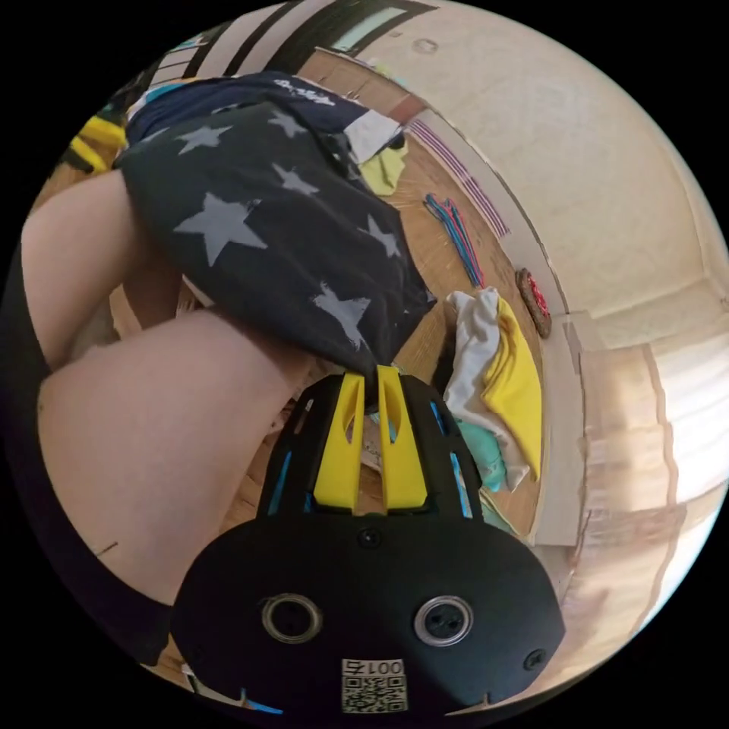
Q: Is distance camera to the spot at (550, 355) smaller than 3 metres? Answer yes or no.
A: Yes.
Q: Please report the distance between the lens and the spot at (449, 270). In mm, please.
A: I'd estimate 501 millimetres.
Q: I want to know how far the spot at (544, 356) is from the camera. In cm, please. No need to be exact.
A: It's 133 centimetres away.
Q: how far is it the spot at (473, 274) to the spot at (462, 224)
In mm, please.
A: It's about 289 millimetres.
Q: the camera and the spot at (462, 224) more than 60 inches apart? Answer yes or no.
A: No.
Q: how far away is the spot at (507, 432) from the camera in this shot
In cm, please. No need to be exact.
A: It's roughly 23 centimetres from the lens.
